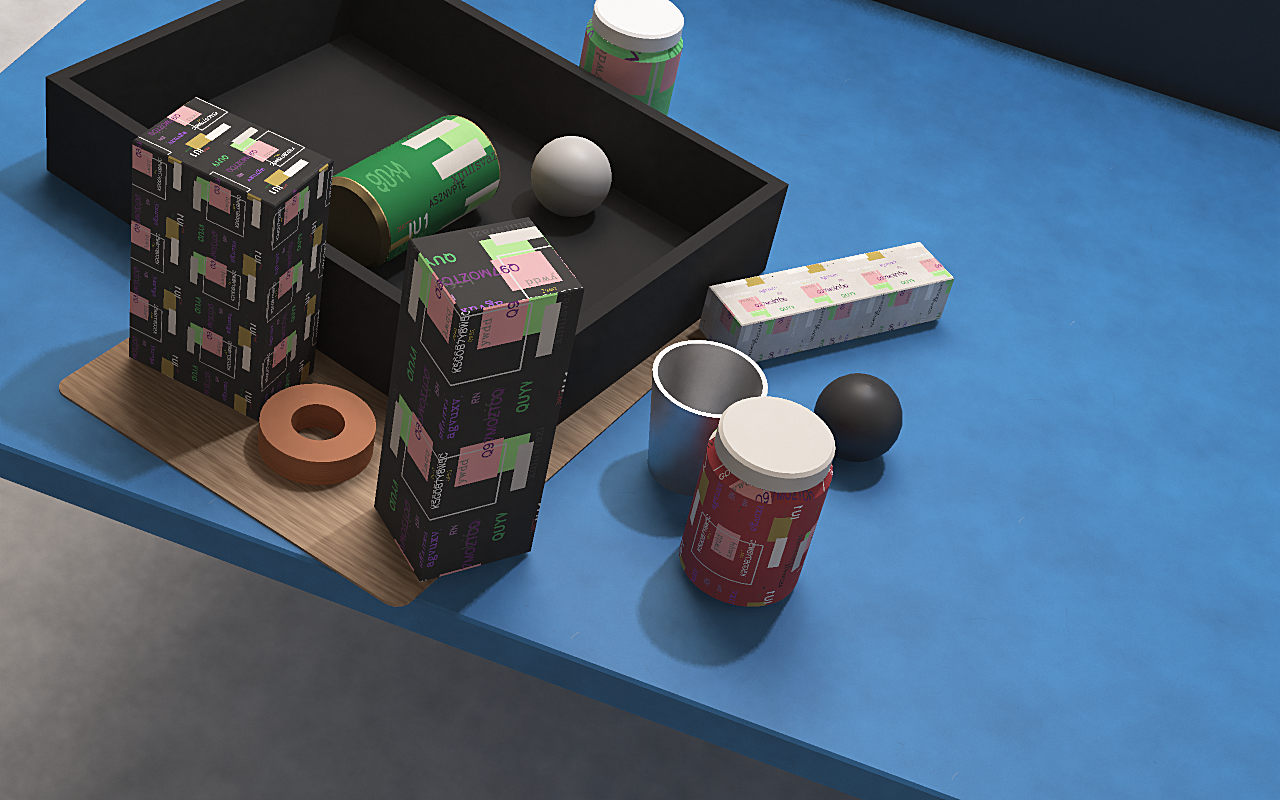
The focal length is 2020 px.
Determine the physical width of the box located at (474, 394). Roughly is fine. 0.1 m.
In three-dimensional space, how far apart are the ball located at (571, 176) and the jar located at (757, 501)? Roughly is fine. 0.4 m.
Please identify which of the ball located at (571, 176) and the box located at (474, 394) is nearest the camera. The box.
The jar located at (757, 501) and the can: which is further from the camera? The can.
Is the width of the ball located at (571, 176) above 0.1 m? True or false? False.
